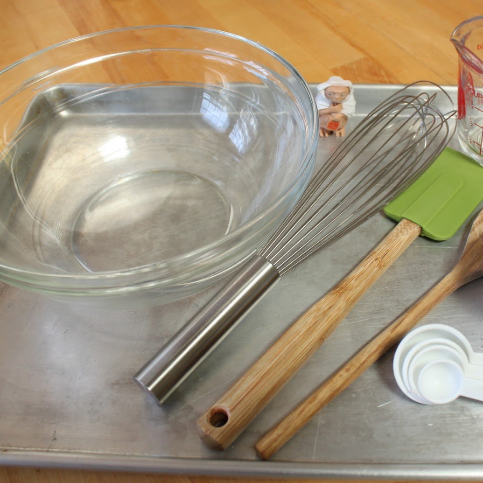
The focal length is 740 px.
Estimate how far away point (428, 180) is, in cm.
52.7
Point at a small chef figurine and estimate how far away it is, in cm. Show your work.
Position in the image: (335, 105)
Edge pixels: (330, 134), (339, 77)
Span in the image = sqrt((339 - 330)^2 + (134 - 77)^2) = 58 px
Physical span ≈ 4.5 cm
Distance from the camera = focal length * physical span / span in the image = 740 * 4.5 / 58 = 57.4 cm
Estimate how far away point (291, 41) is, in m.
0.72
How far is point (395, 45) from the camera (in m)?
0.71
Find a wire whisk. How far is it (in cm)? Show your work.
Position in the image: (318, 218)
Edge pixels: (143, 388), (445, 93)
Span in the image = sqrt((445 - 143)^2 + (388 - 93)^2) = 422 px
Physical span ≈ 29.9 cm
Distance from the camera = focal length * physical span / span in the image = 740 * 29.9 / 422 = 52.4 cm
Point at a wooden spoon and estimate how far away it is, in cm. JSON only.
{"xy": [402, 325], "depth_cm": 44.9}
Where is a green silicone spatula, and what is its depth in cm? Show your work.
Position in the image: (320, 320)
Edge pixels: (206, 441), (474, 161)
Span in the image = sqrt((474 - 206)^2 + (441 - 161)^2) = 388 px
Physical span ≈ 24.5 cm
Distance from the camera = focal length * physical span / span in the image = 740 * 24.5 / 388 = 46.7 cm
